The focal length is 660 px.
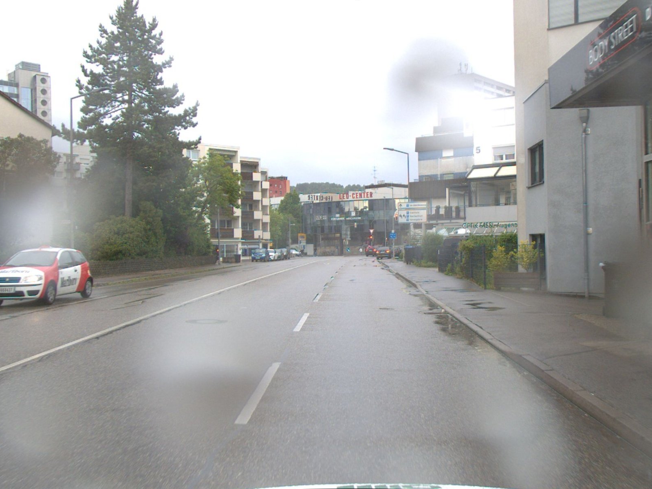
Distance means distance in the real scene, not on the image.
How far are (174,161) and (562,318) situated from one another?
34617 millimetres

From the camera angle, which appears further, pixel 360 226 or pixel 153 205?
pixel 360 226

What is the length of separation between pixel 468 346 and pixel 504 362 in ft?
4.09

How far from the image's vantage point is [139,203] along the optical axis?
44653 mm

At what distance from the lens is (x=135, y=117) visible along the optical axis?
39278 millimetres

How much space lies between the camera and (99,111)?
4451 centimetres

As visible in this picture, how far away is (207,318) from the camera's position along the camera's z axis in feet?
43.9

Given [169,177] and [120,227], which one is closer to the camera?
[120,227]

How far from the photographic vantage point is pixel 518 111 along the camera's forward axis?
24.4 metres

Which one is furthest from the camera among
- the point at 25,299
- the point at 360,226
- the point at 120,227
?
the point at 360,226

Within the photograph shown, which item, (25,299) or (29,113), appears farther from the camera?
(29,113)

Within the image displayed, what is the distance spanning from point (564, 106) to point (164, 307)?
10.4 metres

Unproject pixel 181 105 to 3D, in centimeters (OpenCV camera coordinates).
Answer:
(-919, -842, 4231)

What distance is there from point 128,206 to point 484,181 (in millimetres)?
27357

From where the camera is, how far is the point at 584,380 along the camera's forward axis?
6.69 m

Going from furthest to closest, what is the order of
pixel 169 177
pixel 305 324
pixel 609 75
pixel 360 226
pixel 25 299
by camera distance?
pixel 360 226 → pixel 169 177 → pixel 25 299 → pixel 305 324 → pixel 609 75

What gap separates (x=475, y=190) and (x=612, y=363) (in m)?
46.8

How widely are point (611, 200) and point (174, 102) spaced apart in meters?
30.5

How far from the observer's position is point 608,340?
9.17m

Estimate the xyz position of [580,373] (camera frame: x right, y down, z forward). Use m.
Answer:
(2.75, 1.33, 7.00)

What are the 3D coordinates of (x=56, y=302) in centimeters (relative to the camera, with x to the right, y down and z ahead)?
(-735, 151, 1833)

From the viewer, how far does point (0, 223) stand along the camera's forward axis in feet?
98.2

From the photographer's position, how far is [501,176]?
5191cm
